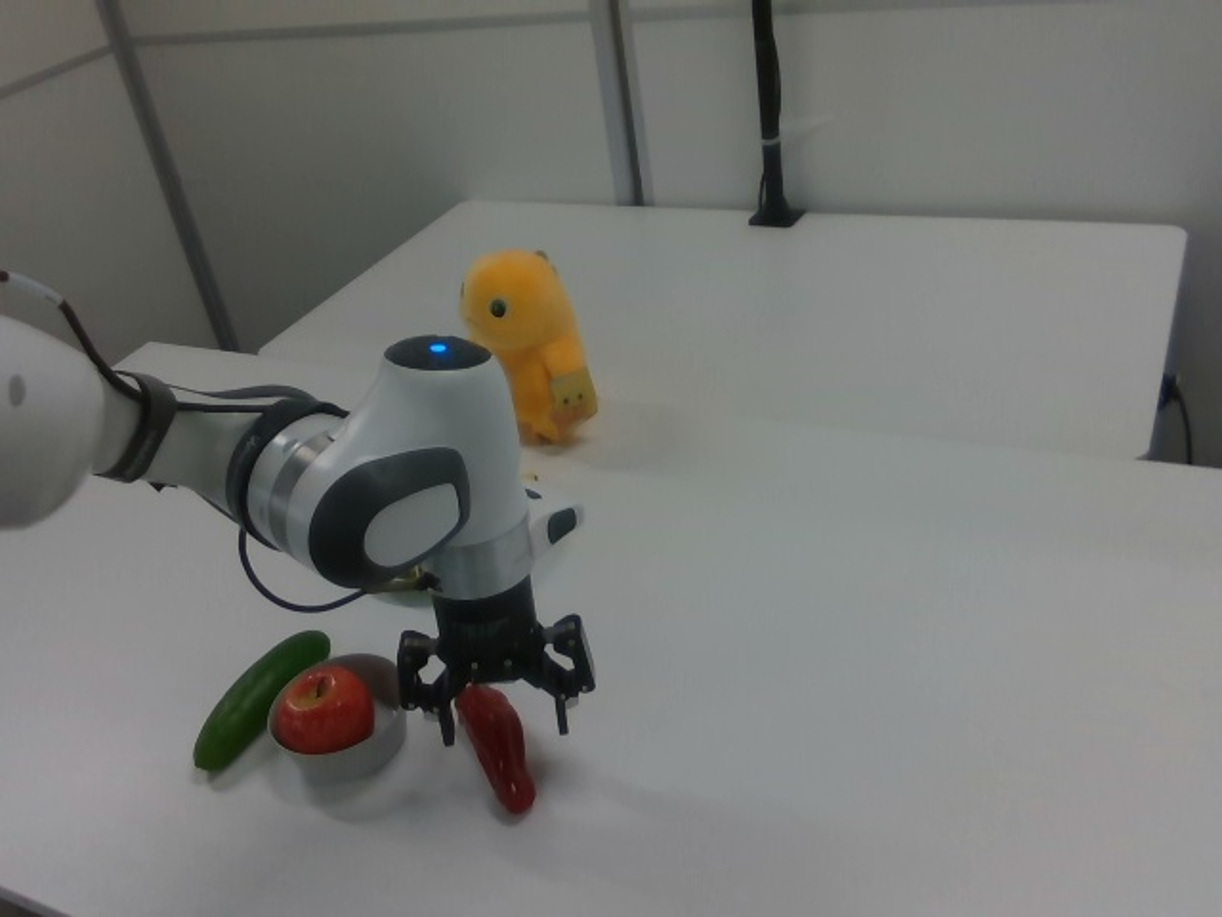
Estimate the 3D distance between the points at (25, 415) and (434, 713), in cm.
46.1
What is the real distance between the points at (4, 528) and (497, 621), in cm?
35.7
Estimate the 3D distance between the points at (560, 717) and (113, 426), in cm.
41.1
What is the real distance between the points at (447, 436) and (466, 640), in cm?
17.8
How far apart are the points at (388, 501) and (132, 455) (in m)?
0.16
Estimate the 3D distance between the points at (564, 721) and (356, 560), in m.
0.28
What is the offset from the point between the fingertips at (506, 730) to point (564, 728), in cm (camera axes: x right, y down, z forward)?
4.7, -0.5, -1.4
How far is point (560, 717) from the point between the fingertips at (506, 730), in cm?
5.1
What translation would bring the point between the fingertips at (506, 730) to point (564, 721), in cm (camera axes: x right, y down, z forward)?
4.7, -1.2, -1.8
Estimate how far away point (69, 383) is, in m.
0.56
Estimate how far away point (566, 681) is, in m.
0.91
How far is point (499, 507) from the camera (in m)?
0.79
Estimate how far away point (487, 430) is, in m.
0.76
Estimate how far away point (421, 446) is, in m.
0.73
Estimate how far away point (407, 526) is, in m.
0.72
